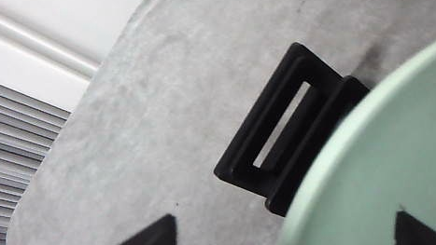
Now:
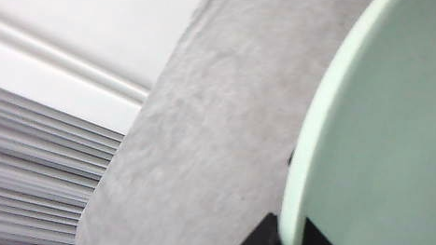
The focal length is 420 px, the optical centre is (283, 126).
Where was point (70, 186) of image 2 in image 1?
[25, 171]
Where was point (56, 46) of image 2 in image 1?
[11, 20]
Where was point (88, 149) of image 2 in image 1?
[45, 133]
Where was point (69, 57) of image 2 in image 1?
[26, 33]
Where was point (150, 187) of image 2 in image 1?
[84, 183]
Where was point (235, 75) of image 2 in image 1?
[183, 63]
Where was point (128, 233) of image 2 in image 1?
[57, 233]
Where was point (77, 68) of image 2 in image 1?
[34, 45]
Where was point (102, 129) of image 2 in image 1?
[61, 111]
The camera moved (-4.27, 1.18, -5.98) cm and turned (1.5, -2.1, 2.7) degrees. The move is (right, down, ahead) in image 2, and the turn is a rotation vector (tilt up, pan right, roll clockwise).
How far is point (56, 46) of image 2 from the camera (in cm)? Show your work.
Match in image 1: (11, 20)
Lens distortion: small
Corrected for the turn = (11, 20) rotated by (-1.5, 2.1, -2.7) degrees = (30, 46)
Parallax in x = 30 - 56 = -26 px
Pixels from centre = 30 - 283 = -253 px
Depth = (focal length × move right - pixels from centre × move ahead) / parallax = (420 × (-4.27) - (-253) × (-5.98)) / (-26) = (-1793.4 - 1512.94) / (-26) = -3306.34 / (-26) = 127.2 cm
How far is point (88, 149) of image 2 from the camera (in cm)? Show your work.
Match in image 1: (45, 133)
Lens distortion: small
Corrected for the turn = (45, 133) rotated by (-1.5, 2.1, -2.7) degrees = (66, 154)
Parallax in x = 66 - 88 = -22 px
Pixels from centre = 66 - 283 = -217 px
Depth = (focal length × move right - pixels from centre × move ahead) / parallax = (420 × (-4.27) - (-217) × (-5.98)) / (-22) = (-1793.4 - 1297.66) / (-22) = -3091.06 / (-22) = 140.5 cm
